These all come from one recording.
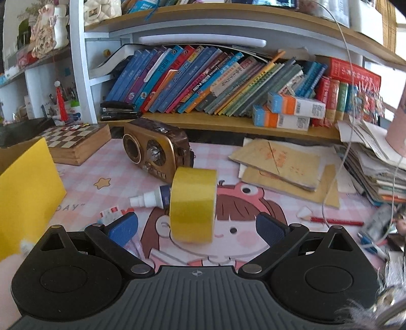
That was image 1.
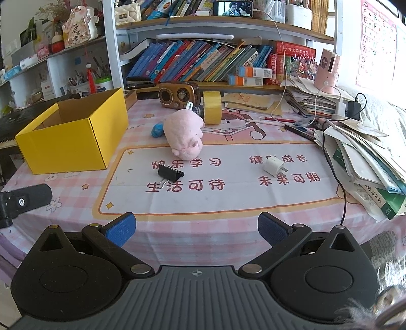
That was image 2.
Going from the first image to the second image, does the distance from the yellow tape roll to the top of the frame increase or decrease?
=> decrease
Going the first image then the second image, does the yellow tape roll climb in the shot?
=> yes
